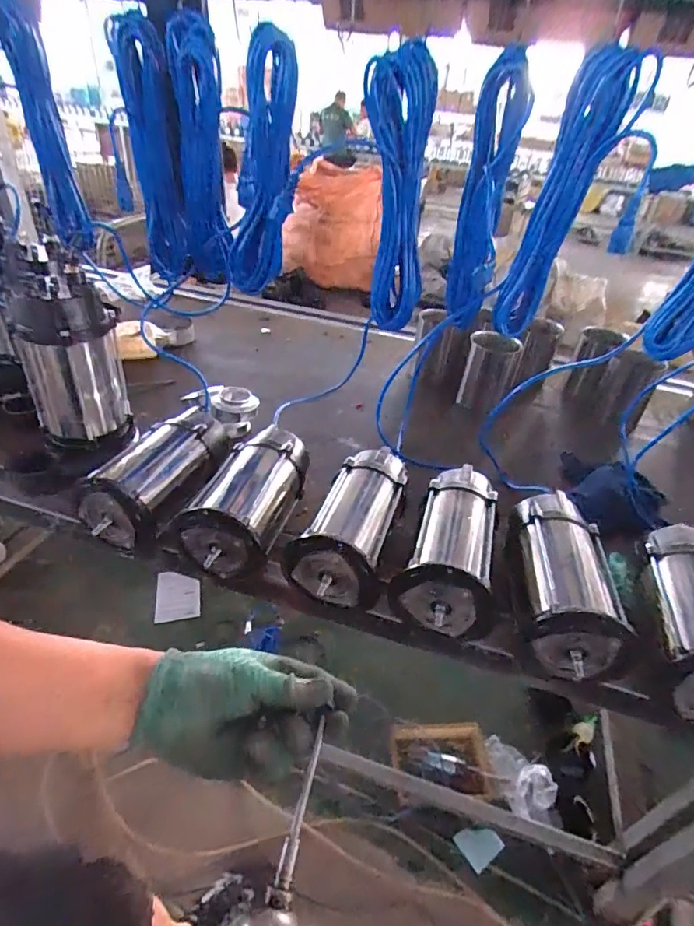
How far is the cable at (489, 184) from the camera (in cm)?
71.1
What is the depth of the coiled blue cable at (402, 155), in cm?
72.8
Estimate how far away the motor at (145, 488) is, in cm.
81.1
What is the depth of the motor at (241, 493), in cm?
79.0
